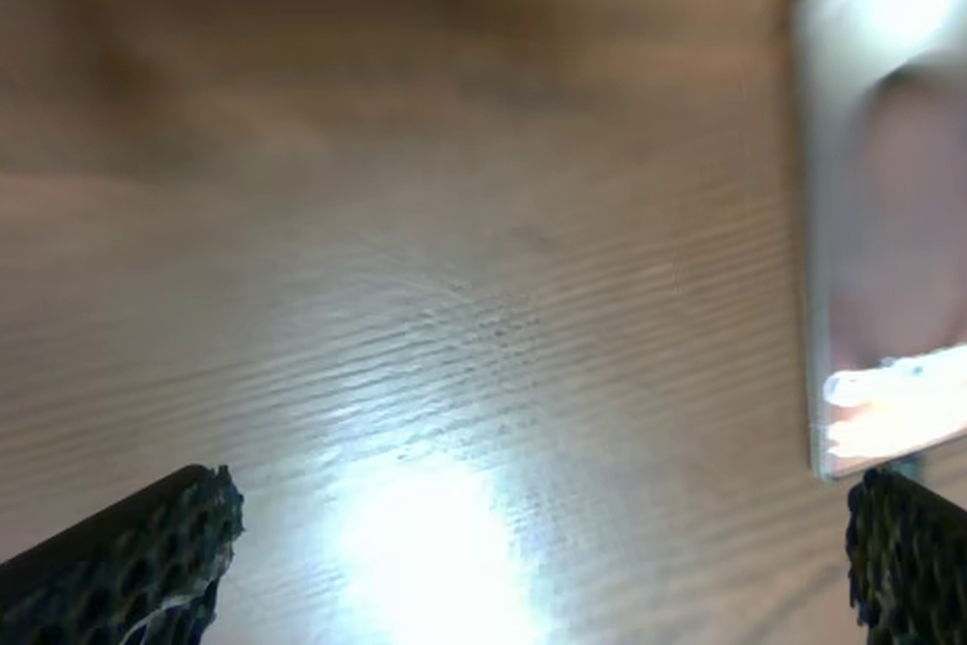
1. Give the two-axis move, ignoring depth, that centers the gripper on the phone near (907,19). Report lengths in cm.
right: 11.1, up: 5.0
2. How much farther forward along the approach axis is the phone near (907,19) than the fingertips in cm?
14.7
